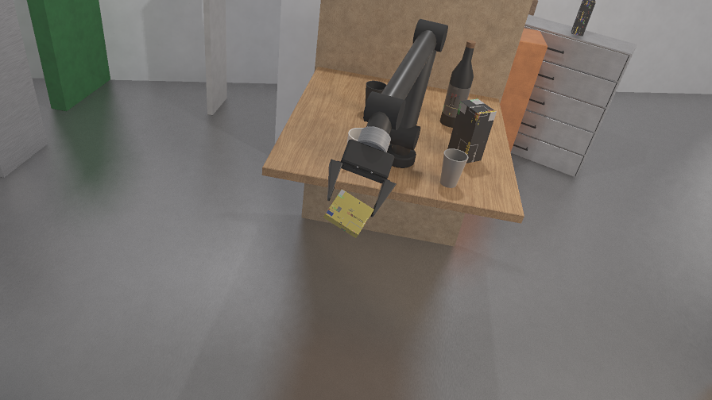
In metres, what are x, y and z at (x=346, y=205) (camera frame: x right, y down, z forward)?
(-0.020, 0.011, 1.151)

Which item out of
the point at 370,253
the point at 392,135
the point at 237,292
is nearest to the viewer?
the point at 392,135

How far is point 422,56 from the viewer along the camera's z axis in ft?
4.559

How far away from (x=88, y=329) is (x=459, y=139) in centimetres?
150.2

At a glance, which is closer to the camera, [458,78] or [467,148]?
[467,148]

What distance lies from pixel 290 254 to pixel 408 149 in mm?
1017

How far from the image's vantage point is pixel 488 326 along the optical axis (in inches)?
86.77

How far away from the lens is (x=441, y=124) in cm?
188.6

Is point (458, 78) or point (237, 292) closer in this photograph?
point (458, 78)

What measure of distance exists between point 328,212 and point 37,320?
4.710 ft

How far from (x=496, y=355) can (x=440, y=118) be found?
0.967 meters

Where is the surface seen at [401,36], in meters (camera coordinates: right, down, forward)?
(0.180, -0.642, 2.057)

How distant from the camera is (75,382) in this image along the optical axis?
1.755 metres

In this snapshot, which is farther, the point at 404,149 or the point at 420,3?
the point at 420,3

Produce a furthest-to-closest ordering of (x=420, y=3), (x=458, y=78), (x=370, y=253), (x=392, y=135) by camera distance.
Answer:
(x=370, y=253) > (x=420, y=3) > (x=458, y=78) > (x=392, y=135)

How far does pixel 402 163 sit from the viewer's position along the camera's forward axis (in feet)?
5.211

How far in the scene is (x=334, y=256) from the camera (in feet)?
7.979

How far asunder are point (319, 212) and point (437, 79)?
88.8 centimetres

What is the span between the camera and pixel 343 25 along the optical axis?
2.061m

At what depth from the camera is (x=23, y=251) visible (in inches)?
86.82

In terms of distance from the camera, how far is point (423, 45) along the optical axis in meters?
1.415

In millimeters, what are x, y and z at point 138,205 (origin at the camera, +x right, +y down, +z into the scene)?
(-1058, 25, 2548)

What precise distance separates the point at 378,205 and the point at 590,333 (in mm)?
1547
